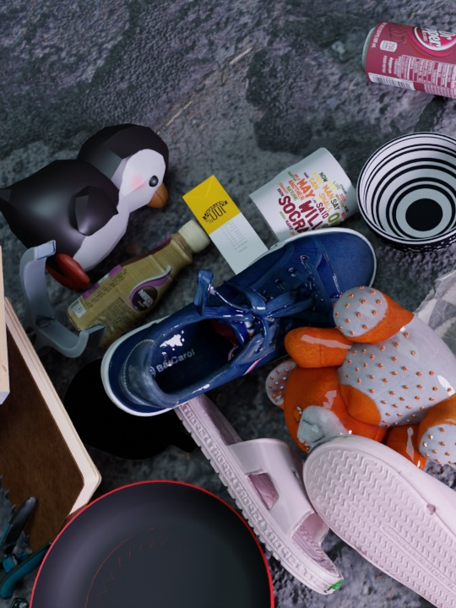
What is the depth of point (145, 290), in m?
0.791
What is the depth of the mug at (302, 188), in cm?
80.6
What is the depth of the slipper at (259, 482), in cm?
69.8
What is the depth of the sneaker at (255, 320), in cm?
68.7
